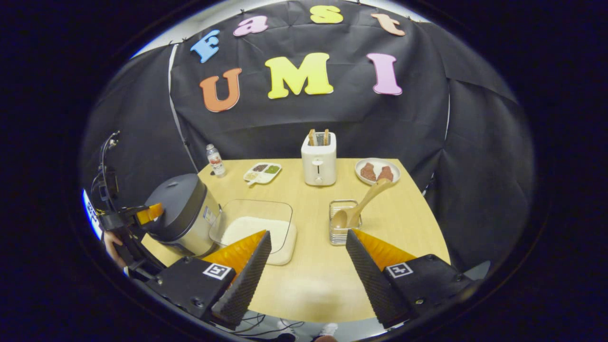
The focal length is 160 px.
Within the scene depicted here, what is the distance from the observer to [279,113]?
81.0 cm

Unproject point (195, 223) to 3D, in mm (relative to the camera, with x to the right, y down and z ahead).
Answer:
(-273, 136, 287)

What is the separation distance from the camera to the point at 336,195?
54.7cm

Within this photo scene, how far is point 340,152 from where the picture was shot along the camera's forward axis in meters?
0.881

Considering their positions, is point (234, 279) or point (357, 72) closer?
point (234, 279)

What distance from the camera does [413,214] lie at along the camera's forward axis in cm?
40.7

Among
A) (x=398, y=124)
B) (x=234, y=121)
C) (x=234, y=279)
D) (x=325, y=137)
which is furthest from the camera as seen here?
(x=234, y=121)

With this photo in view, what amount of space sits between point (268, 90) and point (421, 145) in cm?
99.0

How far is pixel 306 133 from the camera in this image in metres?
0.847

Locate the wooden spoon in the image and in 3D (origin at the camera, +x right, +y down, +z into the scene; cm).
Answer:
[361,204], at (11.9, 7.5, 31.5)

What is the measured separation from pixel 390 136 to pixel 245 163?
0.857 meters

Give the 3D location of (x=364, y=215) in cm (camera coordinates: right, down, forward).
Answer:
(18.3, 14.8, 44.7)

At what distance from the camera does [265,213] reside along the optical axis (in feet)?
1.526

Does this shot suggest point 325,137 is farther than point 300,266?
Yes

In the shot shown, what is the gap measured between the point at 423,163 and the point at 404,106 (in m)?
0.441

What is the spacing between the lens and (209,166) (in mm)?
878

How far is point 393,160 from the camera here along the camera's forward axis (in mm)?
732

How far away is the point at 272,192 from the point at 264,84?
682mm
